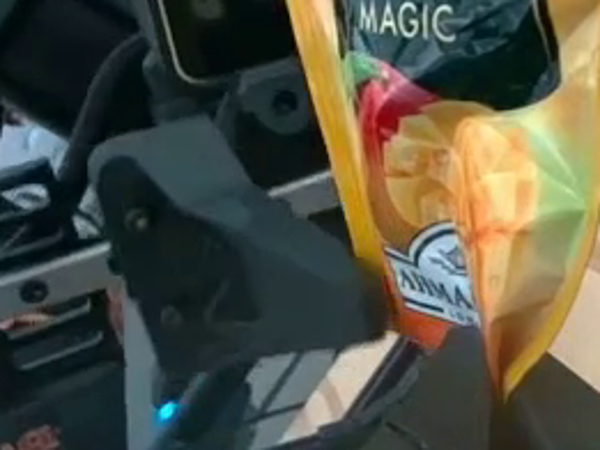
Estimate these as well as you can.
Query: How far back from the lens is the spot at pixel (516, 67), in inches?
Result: Its depth is about 4 in.
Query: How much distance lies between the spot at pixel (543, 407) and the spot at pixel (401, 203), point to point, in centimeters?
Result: roughly 4 cm
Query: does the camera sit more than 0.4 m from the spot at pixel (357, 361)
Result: yes
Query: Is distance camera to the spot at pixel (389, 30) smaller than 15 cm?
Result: yes
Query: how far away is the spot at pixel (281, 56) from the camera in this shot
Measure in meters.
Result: Somewhere near 0.21 m.
